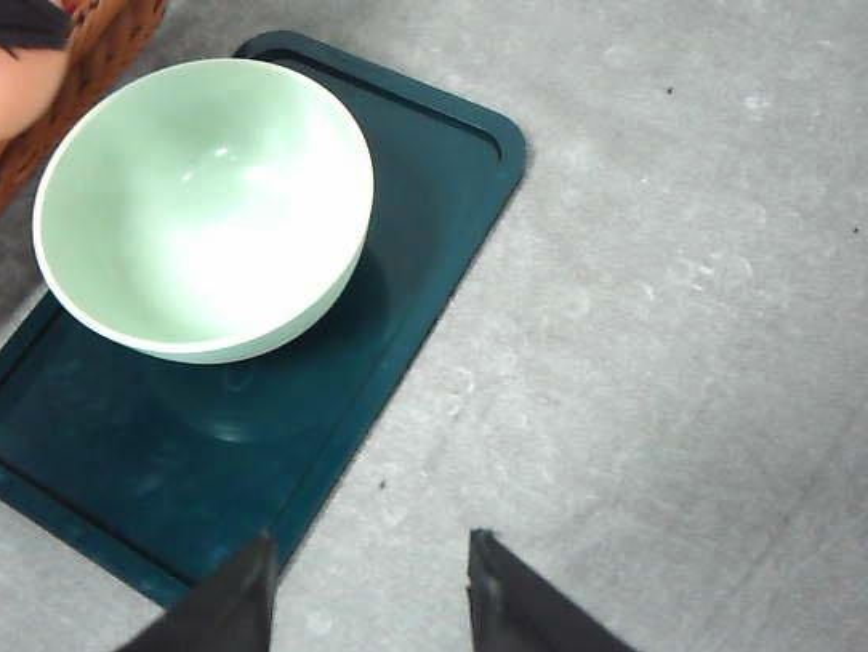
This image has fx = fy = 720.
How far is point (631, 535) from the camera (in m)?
0.285
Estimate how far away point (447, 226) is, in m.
0.337
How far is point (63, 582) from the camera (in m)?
0.298
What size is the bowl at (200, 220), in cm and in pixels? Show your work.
Physical size ~ 13.0 cm
Edges: (46, 168), (360, 246)
Size in pixels = sqrt((360 - 46)**2 + (246 - 168)**2) = 324 px
